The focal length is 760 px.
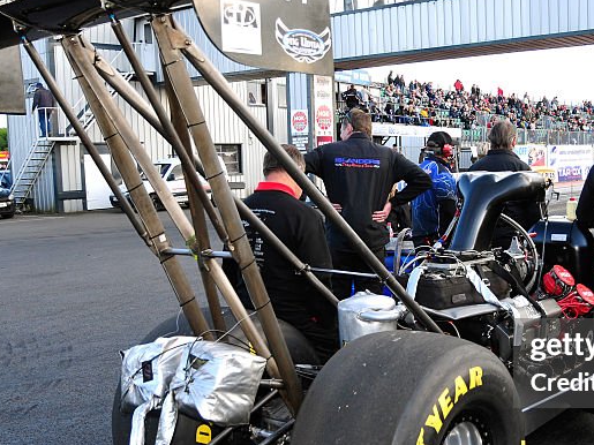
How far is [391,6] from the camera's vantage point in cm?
2381

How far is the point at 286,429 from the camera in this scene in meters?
2.63

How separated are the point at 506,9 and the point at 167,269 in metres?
20.3

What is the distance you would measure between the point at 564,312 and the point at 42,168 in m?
26.3

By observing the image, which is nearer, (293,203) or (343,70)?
(293,203)

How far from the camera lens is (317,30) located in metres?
2.34

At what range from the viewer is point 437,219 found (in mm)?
6696

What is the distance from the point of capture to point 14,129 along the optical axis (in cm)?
2979

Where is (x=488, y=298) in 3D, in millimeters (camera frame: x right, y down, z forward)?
(924, 365, 3556)

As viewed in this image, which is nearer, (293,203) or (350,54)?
(293,203)

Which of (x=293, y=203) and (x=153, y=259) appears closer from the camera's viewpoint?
(x=293, y=203)

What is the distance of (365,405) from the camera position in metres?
2.38

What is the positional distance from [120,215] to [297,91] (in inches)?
291

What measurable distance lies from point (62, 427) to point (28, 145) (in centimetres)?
2641

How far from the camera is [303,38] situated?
7.50ft

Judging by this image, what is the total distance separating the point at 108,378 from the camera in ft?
18.8

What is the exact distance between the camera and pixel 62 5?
2.70 metres

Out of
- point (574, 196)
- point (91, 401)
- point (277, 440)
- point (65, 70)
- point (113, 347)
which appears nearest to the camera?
point (277, 440)

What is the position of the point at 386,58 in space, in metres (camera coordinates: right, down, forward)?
(2.97, -5.38, 24.62)

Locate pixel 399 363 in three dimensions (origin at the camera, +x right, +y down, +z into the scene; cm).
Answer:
(34, 47, 246)

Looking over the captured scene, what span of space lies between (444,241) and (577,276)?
1.01m

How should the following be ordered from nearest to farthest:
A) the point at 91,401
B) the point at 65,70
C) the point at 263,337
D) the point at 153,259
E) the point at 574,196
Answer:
1. the point at 263,337
2. the point at 91,401
3. the point at 153,259
4. the point at 574,196
5. the point at 65,70

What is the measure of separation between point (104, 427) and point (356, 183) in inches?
87.3
